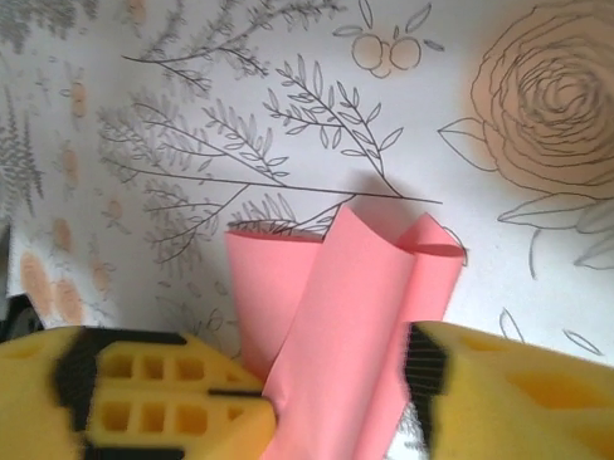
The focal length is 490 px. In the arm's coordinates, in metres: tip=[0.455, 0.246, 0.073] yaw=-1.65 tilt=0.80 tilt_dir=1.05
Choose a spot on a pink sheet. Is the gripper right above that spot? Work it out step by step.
Pink sheet: pixel (326, 307)
Where the gripper would land: (375, 276)
Gap right in the image ≈ -0.017 m
Gap up in the image ≈ -0.013 m
Image right, in the arm's axes = (cos(yaw), sin(yaw)) = (cos(-1.65), sin(-1.65)) = (-0.079, -0.997)
Image up, in the arm's axes = (-sin(yaw), cos(yaw)) = (0.997, -0.079)
Move = gap right × image right + gap up × image up = -0.017 × (-0.079, -0.997) + (-0.013) × (0.997, -0.079) = (-0.012, 0.018) m
Target = tip + move = (0.455, 0.246) + (-0.012, 0.018) = (0.443, 0.264) m
Distance to move = √((-0.012)² + 0.018²) = 0.022 m
Lined up (within 0.02 m)? 0.022 ≥ 0.02, so no
